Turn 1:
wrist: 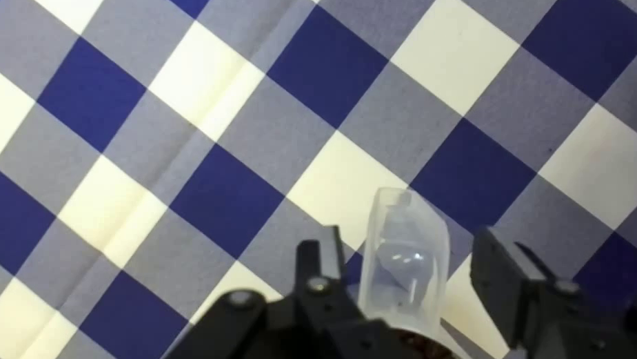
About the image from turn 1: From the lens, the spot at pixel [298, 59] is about twenty-four centimetres away.
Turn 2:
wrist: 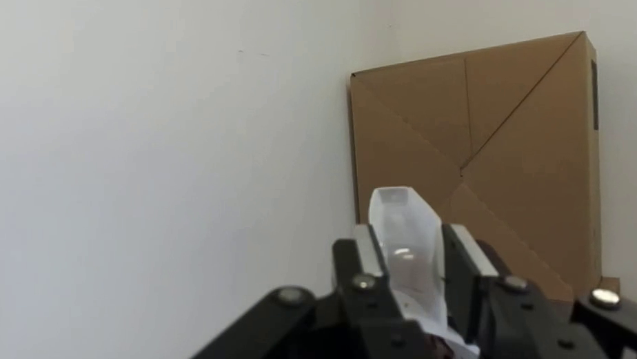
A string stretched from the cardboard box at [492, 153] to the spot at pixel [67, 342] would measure ninety-five centimetres.
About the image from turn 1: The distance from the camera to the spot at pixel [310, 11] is twenty-four centimetres.
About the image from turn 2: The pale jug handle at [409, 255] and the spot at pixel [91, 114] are sixty-two centimetres apart.
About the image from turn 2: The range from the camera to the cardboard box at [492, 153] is one hundred eighteen centimetres.
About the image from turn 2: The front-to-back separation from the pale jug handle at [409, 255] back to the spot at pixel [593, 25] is one hundred eight centimetres.
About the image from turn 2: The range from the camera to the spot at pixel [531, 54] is one hundred thirteen centimetres.
